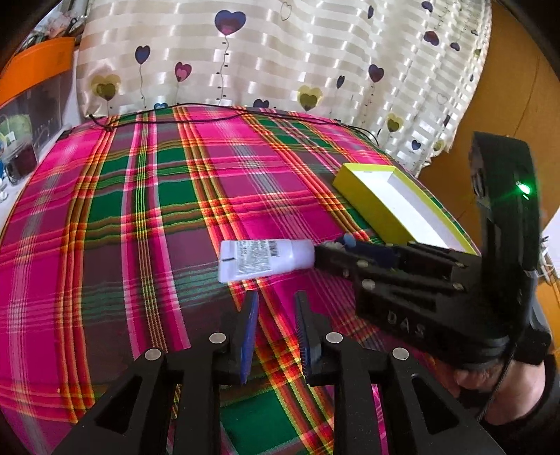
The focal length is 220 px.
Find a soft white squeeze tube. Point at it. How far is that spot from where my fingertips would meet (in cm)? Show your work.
Where the fingertips would meet: at (278, 297), depth ~ 13.1 cm
Soft white squeeze tube: at (244, 259), depth ~ 15.9 cm
Ahead = object depth - fingertip depth = 15.9 - 13.1 = 2.8 cm
Right of the fingertips ~ -2.6 cm
Down from the fingertips ~ -2.1 cm
Straight-line distance = sqrt(ahead**2 + right**2 + down**2) = sqrt(2.8**2 + (-2.6)**2 + (-2.1)**2) = 4.4 cm
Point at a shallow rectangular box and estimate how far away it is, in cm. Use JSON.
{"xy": [397, 222], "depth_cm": 20.4}
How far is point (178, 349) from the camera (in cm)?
10.9
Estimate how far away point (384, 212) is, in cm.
21.5
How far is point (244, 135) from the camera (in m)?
0.315
